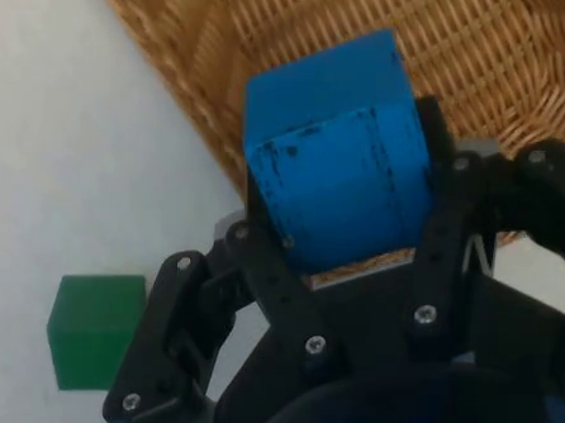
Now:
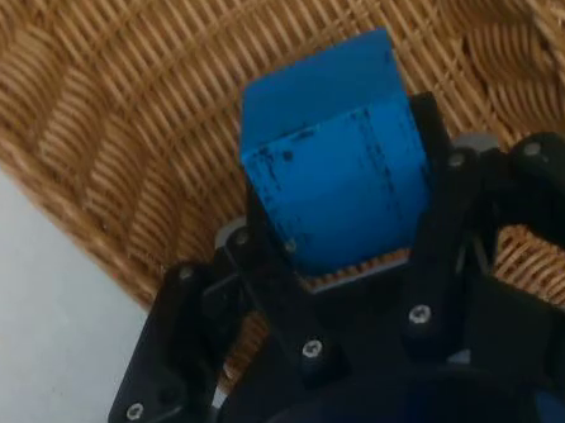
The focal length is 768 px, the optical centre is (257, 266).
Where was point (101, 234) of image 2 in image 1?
[170, 54]
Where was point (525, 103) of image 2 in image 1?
out of view
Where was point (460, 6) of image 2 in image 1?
out of view
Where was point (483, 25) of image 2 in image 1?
out of view
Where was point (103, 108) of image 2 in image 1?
out of view
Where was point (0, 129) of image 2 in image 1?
out of view
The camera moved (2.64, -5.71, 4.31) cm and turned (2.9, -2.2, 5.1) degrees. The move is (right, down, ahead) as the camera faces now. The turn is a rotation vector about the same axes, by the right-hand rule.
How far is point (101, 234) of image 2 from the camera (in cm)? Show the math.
Match in image 1: (170, 54)
Lens distortion: small
With the camera's turn undone = (170, 54) rotated by (-2.9, 2.2, -5.1) degrees = (184, 103)
Parallax in y = 103 − 234 = -131 px
Pixels from centre = 103 − 266 = -163 px
Depth = (focal length × move down − pixels from centre × move ahead) ÷ parallax = (768 × (-5.71) − (-163) × 4.31) ÷ (-131) = (-4385.28 − (-702.53)) ÷ (-131) = -3682.75 ÷ (-131) = 28.1 cm
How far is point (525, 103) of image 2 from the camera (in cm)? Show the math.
Match in image 1: out of view, so can't triangulate
Depth ≈ 30.1 cm
